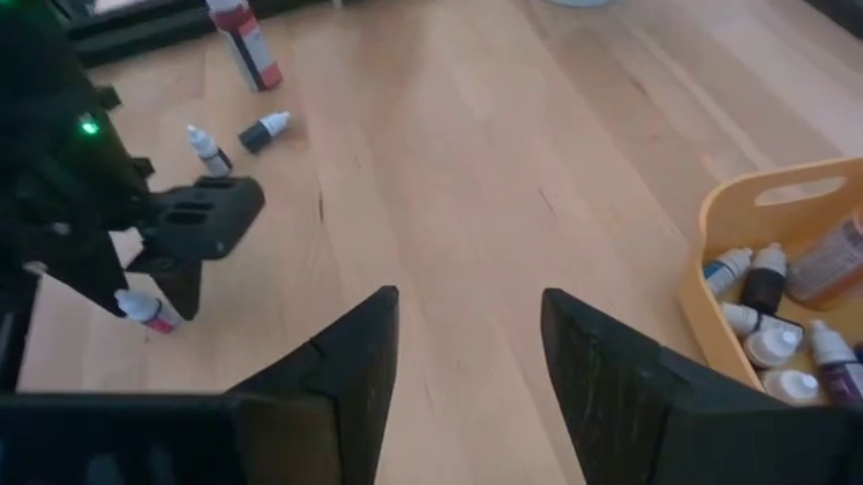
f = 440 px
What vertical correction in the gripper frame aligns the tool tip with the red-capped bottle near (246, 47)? Up by 0.081 m
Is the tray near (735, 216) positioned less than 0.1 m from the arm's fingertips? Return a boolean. False
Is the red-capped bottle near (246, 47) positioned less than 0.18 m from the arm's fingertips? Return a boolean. False
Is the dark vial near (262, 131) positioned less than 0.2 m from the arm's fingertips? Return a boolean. False
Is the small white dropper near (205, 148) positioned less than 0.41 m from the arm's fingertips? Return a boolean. True
